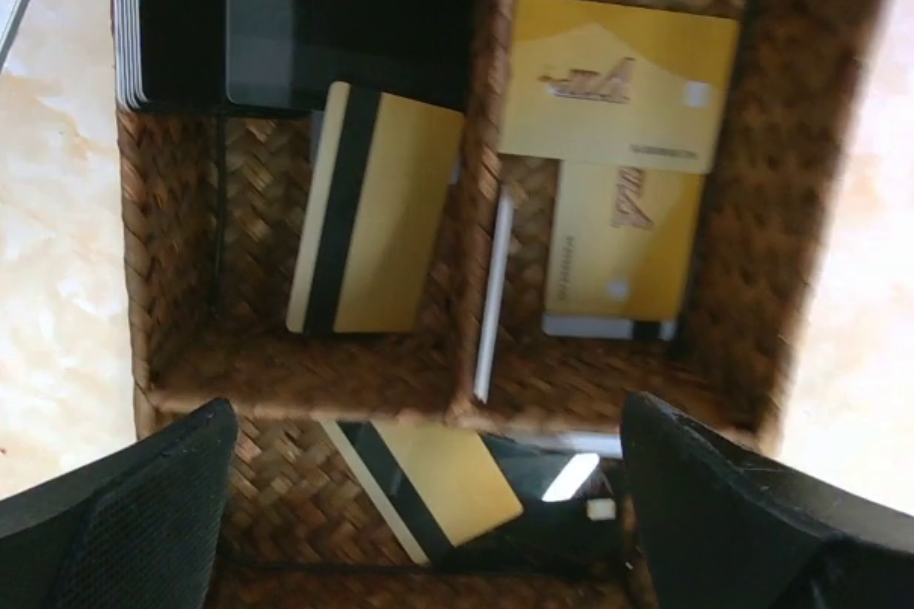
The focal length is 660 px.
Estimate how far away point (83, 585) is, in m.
0.079
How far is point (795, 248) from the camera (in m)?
0.189
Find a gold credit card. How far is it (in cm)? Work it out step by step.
Pixel: (387, 136)
Edges: (351, 332), (398, 96)
Apparent size = sqrt((398 - 351)^2 + (332 - 96)^2) = 241 px
Real size ≈ 8.5 cm
Depth = focal length * real size / apparent size = 660 * 8.5 / 241 = 23.3 cm
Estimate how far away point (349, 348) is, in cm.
24.1
